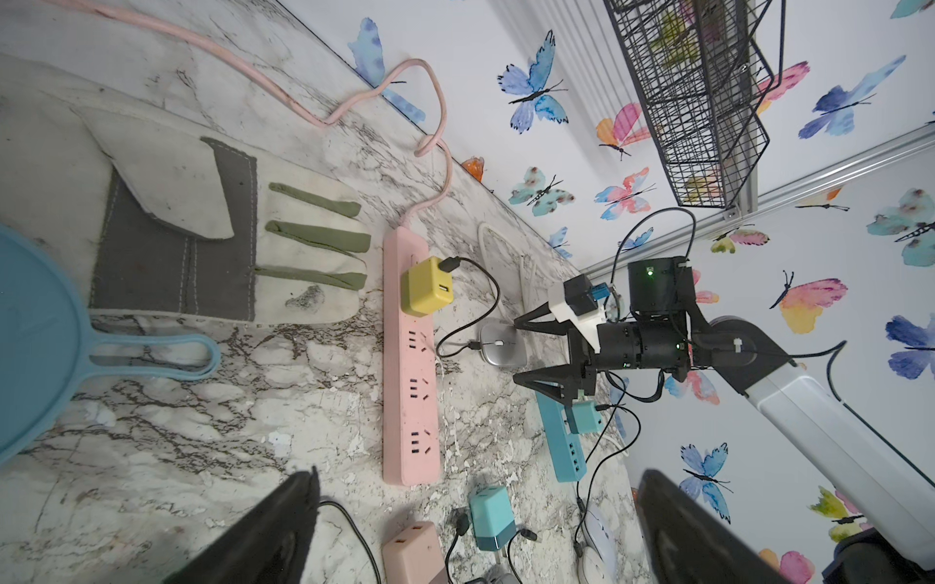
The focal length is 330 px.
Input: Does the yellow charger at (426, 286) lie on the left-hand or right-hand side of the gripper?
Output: left
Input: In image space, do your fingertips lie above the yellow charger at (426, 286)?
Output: no
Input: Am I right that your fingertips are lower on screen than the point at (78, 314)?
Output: yes
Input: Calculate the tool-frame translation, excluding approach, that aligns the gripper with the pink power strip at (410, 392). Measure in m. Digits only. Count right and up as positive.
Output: -0.053, -0.110
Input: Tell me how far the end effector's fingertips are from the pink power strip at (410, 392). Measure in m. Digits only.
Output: 0.200
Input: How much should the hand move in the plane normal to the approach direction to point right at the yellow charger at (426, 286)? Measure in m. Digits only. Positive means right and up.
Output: -0.039, -0.035
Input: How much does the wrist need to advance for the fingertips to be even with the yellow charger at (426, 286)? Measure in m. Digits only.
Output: 0.200
